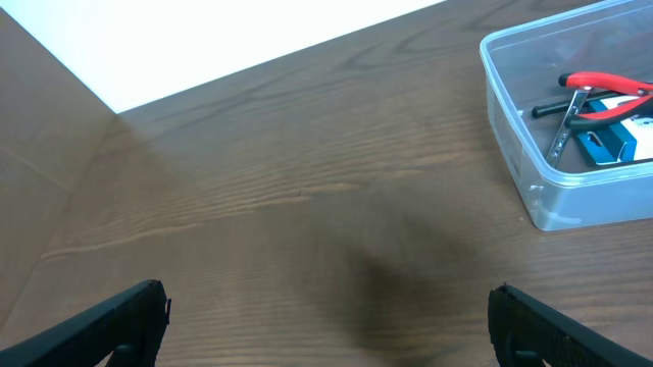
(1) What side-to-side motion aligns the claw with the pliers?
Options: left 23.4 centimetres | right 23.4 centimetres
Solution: right 23.4 centimetres
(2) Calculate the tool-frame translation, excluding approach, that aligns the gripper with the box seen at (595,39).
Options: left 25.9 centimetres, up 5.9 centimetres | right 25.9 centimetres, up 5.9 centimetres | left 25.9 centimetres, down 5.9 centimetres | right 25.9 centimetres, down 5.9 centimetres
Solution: right 25.9 centimetres, up 5.9 centimetres
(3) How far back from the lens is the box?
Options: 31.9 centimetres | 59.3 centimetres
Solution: 31.9 centimetres
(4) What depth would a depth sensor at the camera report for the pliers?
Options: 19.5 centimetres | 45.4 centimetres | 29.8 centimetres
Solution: 29.8 centimetres
